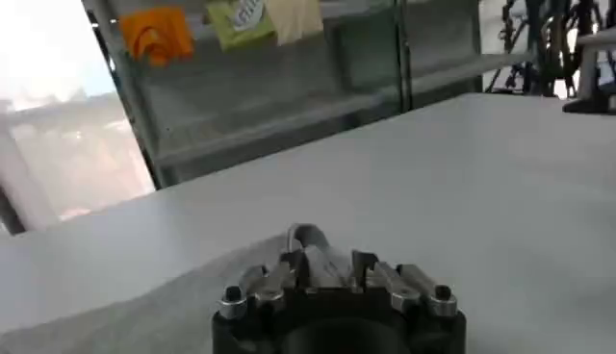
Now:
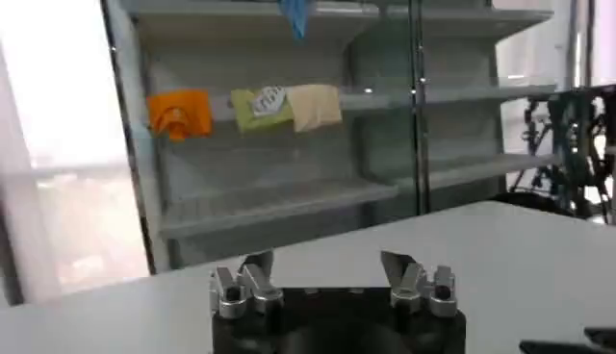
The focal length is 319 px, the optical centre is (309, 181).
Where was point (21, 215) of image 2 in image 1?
[7, 162]
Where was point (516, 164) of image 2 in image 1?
[493, 63]
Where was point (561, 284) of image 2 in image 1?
[531, 144]
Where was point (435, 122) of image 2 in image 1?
[414, 27]
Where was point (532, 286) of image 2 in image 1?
[509, 149]
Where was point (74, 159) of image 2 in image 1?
[46, 98]
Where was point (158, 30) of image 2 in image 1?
out of view
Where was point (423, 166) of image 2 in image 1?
[406, 72]
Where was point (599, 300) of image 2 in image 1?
[558, 151]
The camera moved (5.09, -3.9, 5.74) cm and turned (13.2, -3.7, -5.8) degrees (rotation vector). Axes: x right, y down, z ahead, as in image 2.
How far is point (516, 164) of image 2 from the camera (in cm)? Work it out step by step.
Same point in image 1: (493, 63)
Lens distortion: small
Without the rotation = (493, 63) rotated by (-13.2, 3.7, 5.8) degrees = (519, 158)
Shift in y = 158 - 164 = -6 px, too small to triangulate
Estimated depth: about 151.6 cm
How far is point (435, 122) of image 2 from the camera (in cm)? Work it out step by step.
Same point in image 1: (414, 27)
Lens distortion: small
Without the rotation = (414, 27) rotated by (-13.2, 3.7, 5.8) degrees = (439, 119)
Shift in x = 439 - 435 = 4 px, too small to triangulate
Estimated depth: about 175.1 cm
